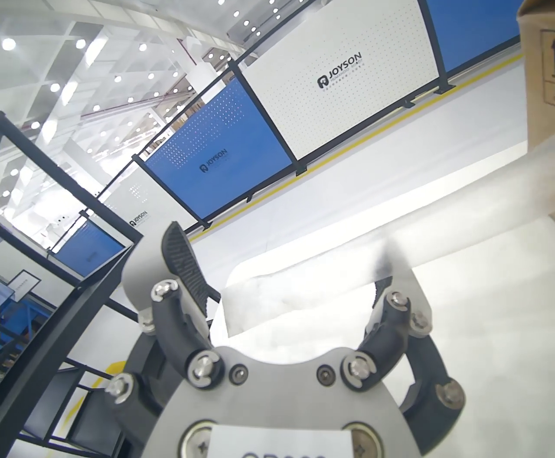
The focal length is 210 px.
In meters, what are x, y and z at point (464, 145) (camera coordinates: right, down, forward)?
(1.056, -0.488, 1.144)

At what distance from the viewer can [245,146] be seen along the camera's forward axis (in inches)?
83.84

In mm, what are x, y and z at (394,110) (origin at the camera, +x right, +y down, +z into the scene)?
(1039, -1113, 1891)

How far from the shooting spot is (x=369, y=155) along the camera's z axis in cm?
168.8

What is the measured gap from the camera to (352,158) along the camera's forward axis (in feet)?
5.96

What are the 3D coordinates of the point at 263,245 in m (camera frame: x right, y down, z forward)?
(-0.149, 0.131, 1.643)

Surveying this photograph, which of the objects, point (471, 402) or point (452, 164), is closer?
point (471, 402)

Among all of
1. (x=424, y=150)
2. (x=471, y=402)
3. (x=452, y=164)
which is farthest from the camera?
(x=424, y=150)

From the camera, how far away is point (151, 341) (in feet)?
0.27

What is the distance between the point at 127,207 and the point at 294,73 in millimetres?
2507

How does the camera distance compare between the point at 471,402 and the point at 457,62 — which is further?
the point at 457,62

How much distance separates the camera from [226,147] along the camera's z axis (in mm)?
2141

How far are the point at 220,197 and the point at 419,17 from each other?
8.099 ft

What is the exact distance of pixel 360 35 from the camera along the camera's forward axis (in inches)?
61.11

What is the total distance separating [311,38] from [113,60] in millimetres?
4211

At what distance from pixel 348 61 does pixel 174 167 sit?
2.00 meters

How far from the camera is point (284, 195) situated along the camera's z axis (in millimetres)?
2083

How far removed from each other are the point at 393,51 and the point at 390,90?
0.30 metres

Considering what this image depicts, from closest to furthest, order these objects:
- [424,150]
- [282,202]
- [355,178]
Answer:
[424,150] → [355,178] → [282,202]

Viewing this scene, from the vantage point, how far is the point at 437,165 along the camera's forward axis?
45.96 inches

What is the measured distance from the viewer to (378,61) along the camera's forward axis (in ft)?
5.42

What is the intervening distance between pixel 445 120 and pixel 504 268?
1.79 meters

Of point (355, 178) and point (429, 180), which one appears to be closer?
point (429, 180)
